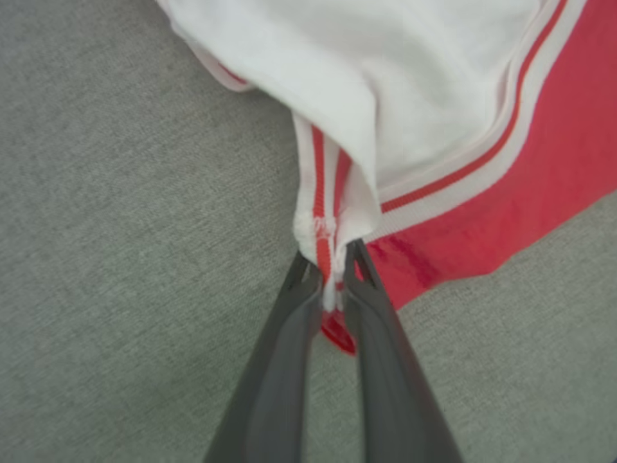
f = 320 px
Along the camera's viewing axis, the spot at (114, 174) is 0.111 metres out.
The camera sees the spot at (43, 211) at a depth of 0.111 metres.
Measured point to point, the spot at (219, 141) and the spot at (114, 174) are 0.039 metres apart.
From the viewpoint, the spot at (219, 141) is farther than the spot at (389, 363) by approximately 0.049 metres.
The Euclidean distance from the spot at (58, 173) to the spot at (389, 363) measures 0.125 metres.
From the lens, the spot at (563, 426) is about 0.128 metres away.
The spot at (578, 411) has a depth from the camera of 0.128 metres.
